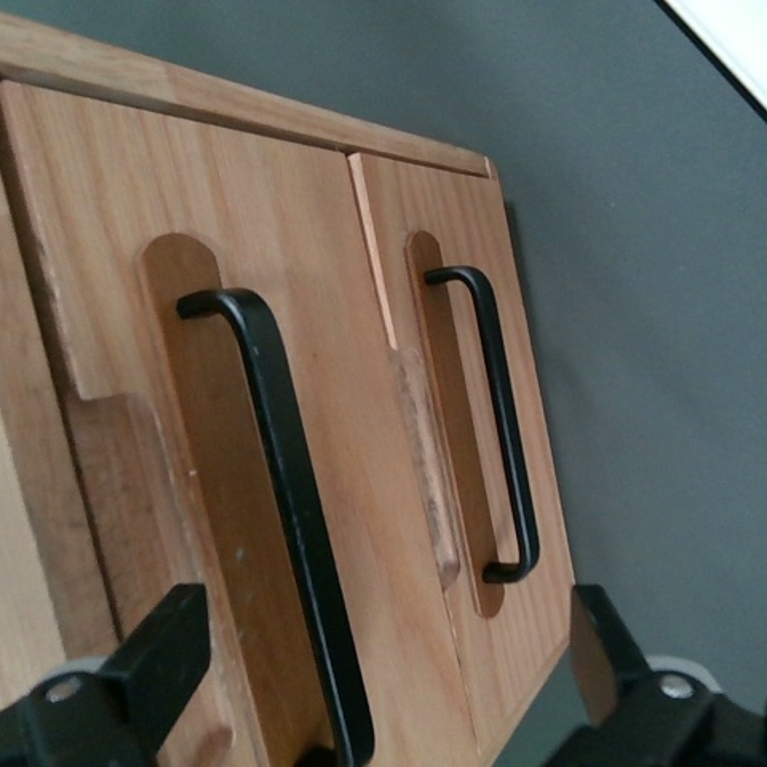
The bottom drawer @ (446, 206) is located 9.9 inches from the end effector's fingertips.
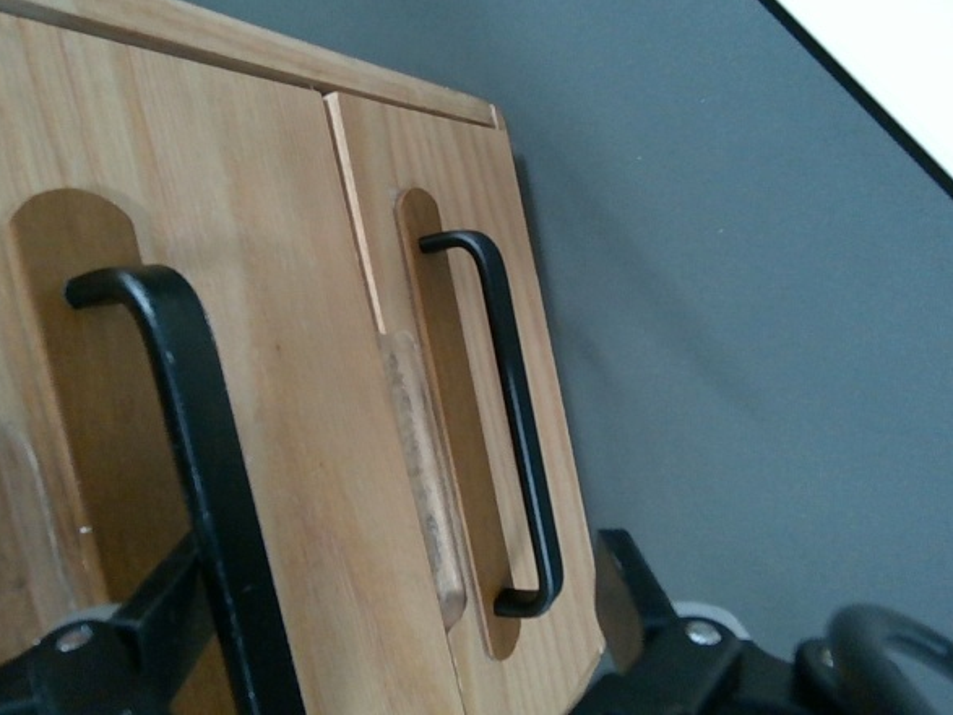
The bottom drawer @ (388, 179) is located 6.1 inches from the end effector's fingertips.
